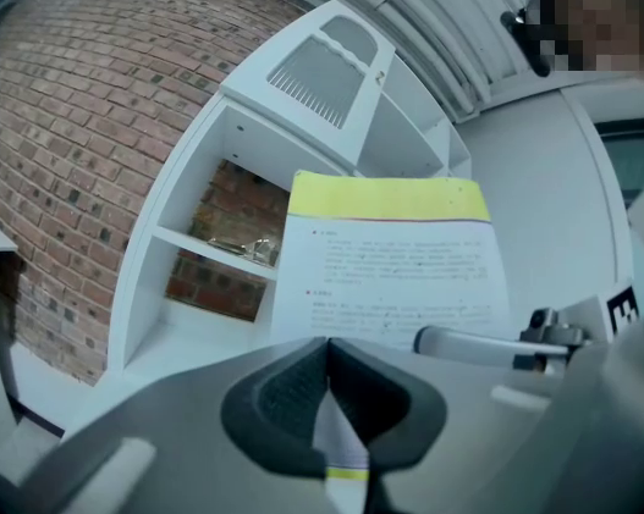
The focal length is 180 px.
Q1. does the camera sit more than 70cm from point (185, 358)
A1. Nope.

